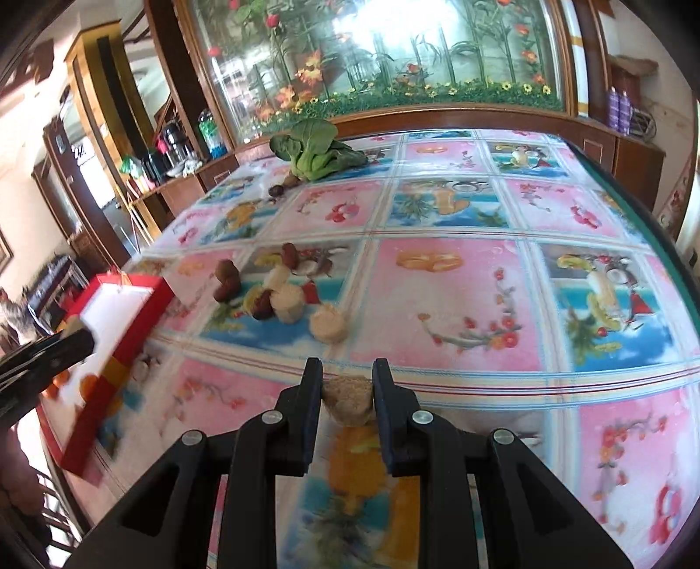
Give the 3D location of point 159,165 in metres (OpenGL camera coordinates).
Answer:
(-1.169, 0.809, -1.229)

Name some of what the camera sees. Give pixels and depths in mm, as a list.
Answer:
- box [131, 333]: 208 mm

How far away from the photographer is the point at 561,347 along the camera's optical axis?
123mm

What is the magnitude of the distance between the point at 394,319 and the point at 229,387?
0.121 meters

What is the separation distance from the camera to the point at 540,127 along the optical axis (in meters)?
0.766

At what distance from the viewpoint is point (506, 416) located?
110mm

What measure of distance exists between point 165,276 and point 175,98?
1478 mm

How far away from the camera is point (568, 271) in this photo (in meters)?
0.158

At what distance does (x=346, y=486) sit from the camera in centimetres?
10.7

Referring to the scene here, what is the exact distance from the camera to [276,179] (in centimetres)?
46.0

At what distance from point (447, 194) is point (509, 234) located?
0.096 meters

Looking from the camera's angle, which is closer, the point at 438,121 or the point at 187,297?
the point at 187,297

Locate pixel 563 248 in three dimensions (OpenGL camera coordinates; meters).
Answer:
(0.187, 0.041, -0.175)

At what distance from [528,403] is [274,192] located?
0.404 meters

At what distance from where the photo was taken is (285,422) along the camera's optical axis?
0.245 ft

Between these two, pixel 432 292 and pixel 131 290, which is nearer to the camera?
pixel 432 292

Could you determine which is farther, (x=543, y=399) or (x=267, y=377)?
(x=267, y=377)

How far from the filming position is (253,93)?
1.029 m
